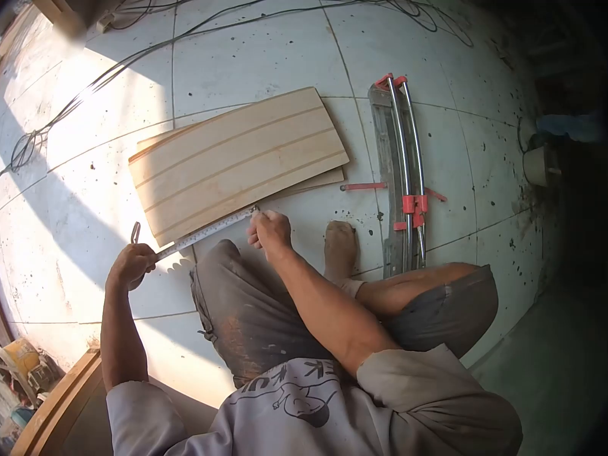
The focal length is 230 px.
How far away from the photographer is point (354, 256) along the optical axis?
2.006ft

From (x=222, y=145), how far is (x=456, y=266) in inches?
20.67

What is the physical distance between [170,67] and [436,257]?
1.037 m

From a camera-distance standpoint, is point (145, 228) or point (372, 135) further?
point (372, 135)

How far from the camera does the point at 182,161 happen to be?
457 millimetres

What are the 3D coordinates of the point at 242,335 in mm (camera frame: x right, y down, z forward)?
(-113, 201, 393)

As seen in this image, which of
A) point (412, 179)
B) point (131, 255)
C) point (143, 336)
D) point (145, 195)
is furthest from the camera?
point (412, 179)

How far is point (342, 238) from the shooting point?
578 millimetres

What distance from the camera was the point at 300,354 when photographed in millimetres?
388

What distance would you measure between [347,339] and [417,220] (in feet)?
1.357

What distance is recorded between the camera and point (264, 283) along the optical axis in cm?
43.5

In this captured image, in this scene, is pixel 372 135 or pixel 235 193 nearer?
pixel 235 193

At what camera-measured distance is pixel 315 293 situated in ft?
1.146

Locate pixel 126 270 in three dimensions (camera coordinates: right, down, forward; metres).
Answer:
(-0.320, 0.075, 0.330)

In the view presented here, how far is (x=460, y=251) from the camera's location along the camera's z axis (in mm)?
753

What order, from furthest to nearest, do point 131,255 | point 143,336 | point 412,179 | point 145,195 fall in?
point 412,179, point 143,336, point 145,195, point 131,255

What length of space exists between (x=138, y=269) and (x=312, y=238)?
0.416 m

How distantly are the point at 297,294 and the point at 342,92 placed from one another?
56.7 cm

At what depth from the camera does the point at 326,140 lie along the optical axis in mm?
541

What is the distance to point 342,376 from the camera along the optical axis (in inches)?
11.36

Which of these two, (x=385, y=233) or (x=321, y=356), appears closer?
(x=321, y=356)

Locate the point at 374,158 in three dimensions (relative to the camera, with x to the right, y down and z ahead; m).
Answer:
(0.203, -0.198, 0.628)

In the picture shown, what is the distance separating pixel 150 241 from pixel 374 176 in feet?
2.077
